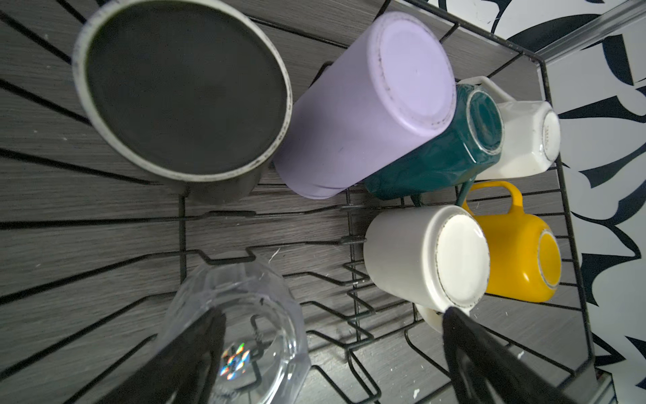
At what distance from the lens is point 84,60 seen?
8.1 centimetres

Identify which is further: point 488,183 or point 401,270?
point 488,183

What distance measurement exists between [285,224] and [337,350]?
13.5cm

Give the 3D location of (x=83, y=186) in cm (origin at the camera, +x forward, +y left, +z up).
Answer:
(16.4, 18.1, 0.5)

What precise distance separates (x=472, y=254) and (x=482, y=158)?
0.255 feet

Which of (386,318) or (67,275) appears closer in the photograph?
(67,275)

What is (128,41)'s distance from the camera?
8.8 centimetres

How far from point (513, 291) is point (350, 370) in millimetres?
179

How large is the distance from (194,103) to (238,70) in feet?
0.080

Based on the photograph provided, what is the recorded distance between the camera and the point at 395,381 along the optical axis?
0.867 feet

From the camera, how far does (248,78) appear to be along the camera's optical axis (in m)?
0.105

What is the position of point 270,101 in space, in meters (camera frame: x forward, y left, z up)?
(0.108, 0.029, 0.041)

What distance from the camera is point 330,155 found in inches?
5.59

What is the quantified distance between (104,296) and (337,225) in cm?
19.7

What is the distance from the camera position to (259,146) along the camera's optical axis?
10.3 centimetres

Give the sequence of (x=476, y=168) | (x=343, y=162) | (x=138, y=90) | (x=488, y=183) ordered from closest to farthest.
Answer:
(x=138, y=90) → (x=343, y=162) → (x=476, y=168) → (x=488, y=183)

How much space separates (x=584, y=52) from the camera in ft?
1.753

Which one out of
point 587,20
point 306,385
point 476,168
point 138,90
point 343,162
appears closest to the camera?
point 138,90

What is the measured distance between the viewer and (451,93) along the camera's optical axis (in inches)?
4.75

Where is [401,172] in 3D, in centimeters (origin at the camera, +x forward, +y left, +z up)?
(19.7, -6.2, 1.7)

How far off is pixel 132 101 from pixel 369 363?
0.293 m

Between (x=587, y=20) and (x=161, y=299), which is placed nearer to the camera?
(x=161, y=299)

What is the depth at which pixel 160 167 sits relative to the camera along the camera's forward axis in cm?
8.6
